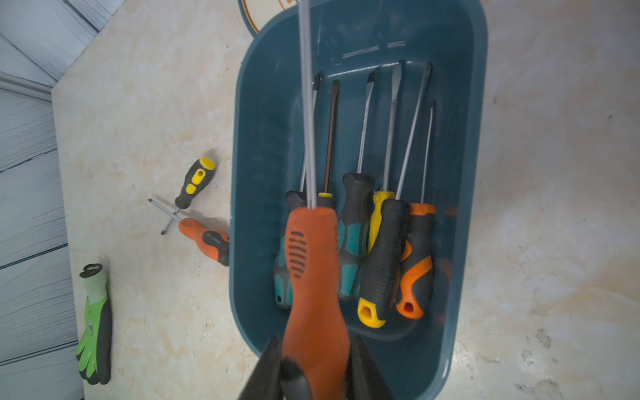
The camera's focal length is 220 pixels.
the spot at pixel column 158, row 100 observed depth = 0.340 m
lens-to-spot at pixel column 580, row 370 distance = 0.142 m
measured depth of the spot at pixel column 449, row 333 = 0.118 m
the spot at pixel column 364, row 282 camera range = 0.163 m
